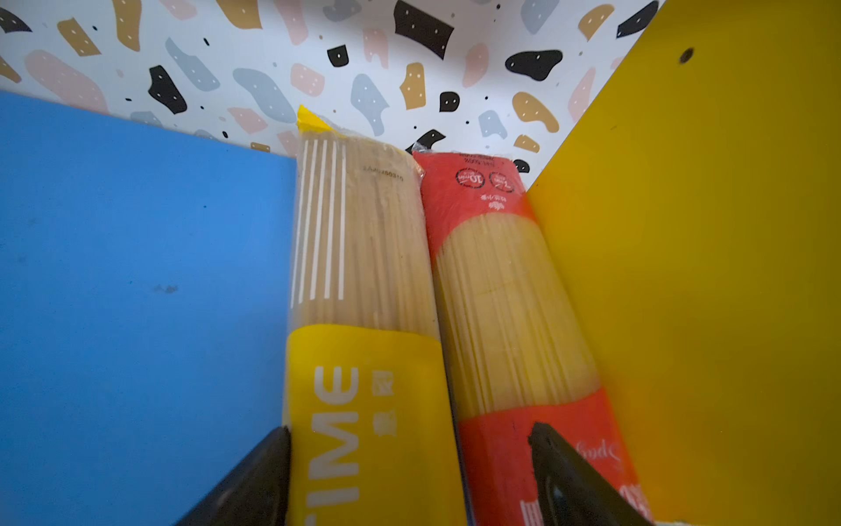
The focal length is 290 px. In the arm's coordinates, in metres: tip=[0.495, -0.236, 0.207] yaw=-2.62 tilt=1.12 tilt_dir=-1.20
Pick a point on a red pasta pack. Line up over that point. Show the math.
Red pasta pack: pixel (509, 296)
Spot straight below the gripper: (401, 452)
Gap right in the picture: about 0.058 m
Gap up in the picture: about 0.069 m
Picture right, in the arm's axes = (cos(yaw), sin(yaw)) = (cos(-2.62), sin(-2.62)) = (-0.867, -0.498)
Picture up, in the arm's axes = (-sin(yaw), cos(yaw)) = (0.498, -0.867)
Move = gap right * picture right + gap up * picture up = 0.058 * (-0.867, -0.498) + 0.069 * (0.498, -0.867) = (-0.016, -0.089) m
New position = tip + move = (0.495, -0.236) + (-0.016, -0.089) = (0.479, -0.325) m
Distance to move = sqrt((-0.016)^2 + (-0.089)^2) = 0.090 m
Lined up to begin with (within 0.02 m)? 0.090 >= 0.02, so no
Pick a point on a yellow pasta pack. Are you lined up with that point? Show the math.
Yellow pasta pack: pixel (364, 364)
Spot straight below the gripper: (401, 452)
Gap right in the picture: about -0.015 m
Gap up in the picture: about 0.027 m
Picture right, in the arm's axes = (cos(yaw), sin(yaw)) = (cos(-2.62), sin(-2.62)) = (-0.867, -0.498)
Picture up, in the arm's axes = (-sin(yaw), cos(yaw)) = (0.498, -0.867)
Move = gap right * picture right + gap up * picture up = -0.015 * (-0.867, -0.498) + 0.027 * (0.498, -0.867) = (0.026, -0.016) m
New position = tip + move = (0.495, -0.236) + (0.026, -0.016) = (0.521, -0.252) m
Distance to move = sqrt(0.026^2 + (-0.016)^2) = 0.031 m
Lined up (within 0.02 m)? 0.031 >= 0.02, so no
